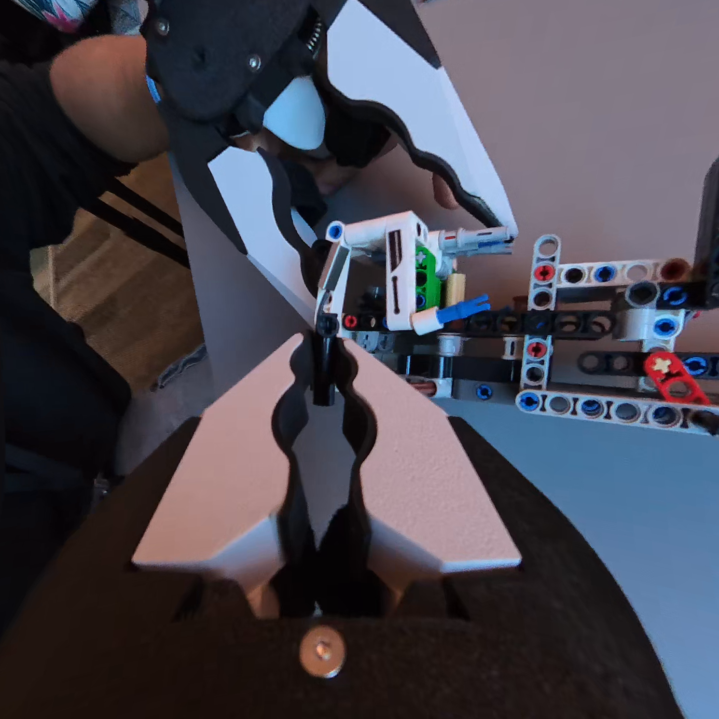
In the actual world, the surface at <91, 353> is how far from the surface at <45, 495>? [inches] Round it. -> 7 in.
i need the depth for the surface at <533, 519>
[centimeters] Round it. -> 7 cm.
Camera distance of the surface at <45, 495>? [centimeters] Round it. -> 34 cm.
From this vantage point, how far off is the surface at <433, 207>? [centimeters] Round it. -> 23 cm.
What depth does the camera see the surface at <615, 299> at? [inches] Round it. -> 5 in.
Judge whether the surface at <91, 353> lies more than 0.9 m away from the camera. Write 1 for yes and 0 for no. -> 0
